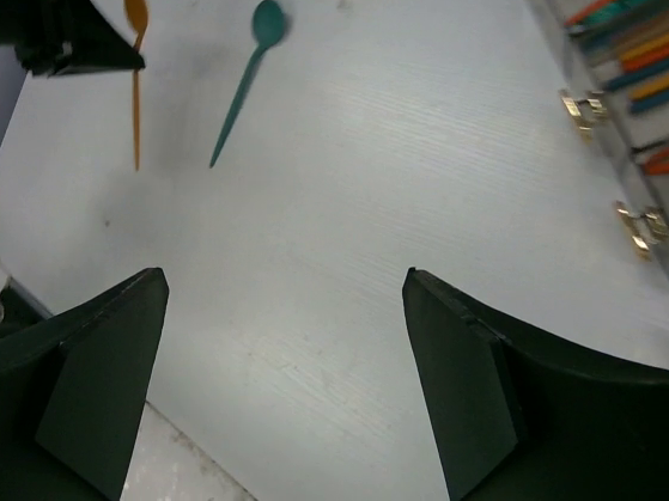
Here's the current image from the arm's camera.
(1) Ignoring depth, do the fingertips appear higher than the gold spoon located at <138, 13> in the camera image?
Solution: no
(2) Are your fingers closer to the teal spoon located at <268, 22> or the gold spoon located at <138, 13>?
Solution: teal spoon
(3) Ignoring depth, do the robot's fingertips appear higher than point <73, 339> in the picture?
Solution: yes
